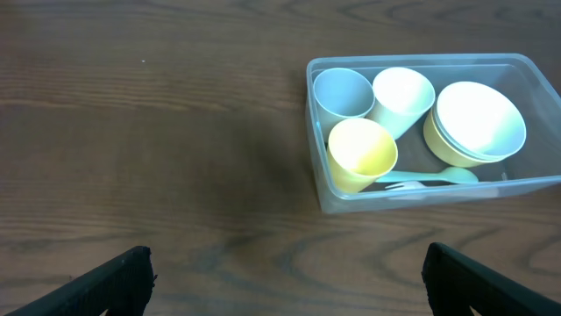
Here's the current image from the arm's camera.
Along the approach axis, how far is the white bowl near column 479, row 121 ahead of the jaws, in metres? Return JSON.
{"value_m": 0.320}
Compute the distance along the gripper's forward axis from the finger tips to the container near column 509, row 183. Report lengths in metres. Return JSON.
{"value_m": 0.187}
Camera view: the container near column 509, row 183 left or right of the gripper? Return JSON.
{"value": "right"}
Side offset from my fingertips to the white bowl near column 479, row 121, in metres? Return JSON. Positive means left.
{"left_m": -0.284}
